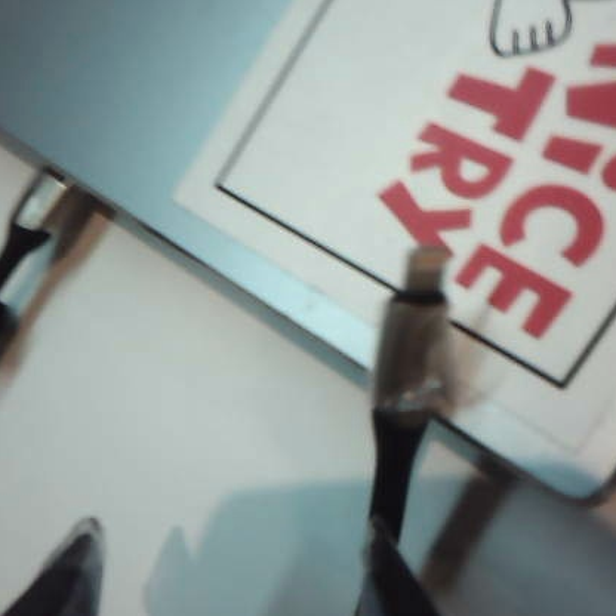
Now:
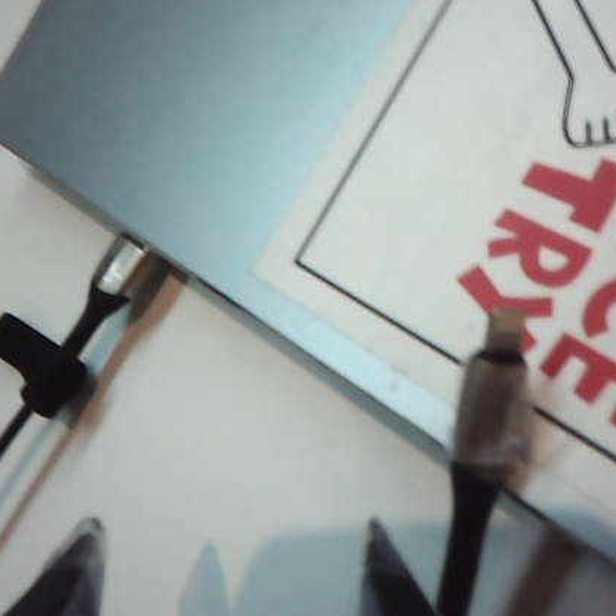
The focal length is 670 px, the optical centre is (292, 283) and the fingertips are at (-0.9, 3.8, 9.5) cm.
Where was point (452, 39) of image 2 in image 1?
out of view
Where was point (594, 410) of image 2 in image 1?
[508, 319]
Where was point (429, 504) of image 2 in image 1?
[358, 445]
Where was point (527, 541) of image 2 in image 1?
[455, 468]
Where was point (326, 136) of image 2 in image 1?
[251, 56]
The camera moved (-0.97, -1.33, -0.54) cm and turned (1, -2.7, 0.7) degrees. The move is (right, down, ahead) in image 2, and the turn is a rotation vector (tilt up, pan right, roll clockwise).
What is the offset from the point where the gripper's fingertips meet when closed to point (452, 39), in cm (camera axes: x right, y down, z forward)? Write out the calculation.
In image 1: out of view, so can't triangulate
Depth by eye: about 13.9 cm
Right of the camera = (x - centre x) * depth / focal length = (452 - 292) * 13.9 / 670 = 3.3 cm
Down from the camera = (y - centre y) * depth / focal length = (39 - 283) * 13.9 / 670 = -5.1 cm
From the fingertips = (right, down, depth) - fingertips = (3.3, -5.1, 13.9) - (-0.9, 3.8, 9.5) = (4.2, -8.9, 4.4) cm
Is that point where the fingertips would close? no
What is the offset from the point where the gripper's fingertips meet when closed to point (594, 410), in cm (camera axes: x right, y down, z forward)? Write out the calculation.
In image 1: (508, 319)
Lens distortion: small
With the camera's turn undone = (508, 319) rotated by (-1, 2.7, -0.7) degrees = (544, 329)
Disparity in y = 329 - 410 = -81 px
Pixels from centre = 329 - 283 = 46 px
Depth = (focal length * move down - pixels from centre * move ahead) / disparity = (670 * (-1.33) - 46 * (-0.54)) / (-81) = (-891.1 - (-24.84)) / (-81) = -866.26 / (-81) = 10.7 cm
Right of the camera = (x - centre x) * depth / focal length = (594 - 292) * 10.7 / 670 = 4.8 cm
Down from the camera = (y - centre y) * depth / focal length = (410 - 283) * 10.7 / 670 = 2.0 cm
From the fingertips = (right, down, depth) - fingertips = (4.8, 2.0, 10.7) - (-0.9, 3.8, 9.5) = (5.7, -1.8, 1.2) cm
Is that point where the fingertips would close? no
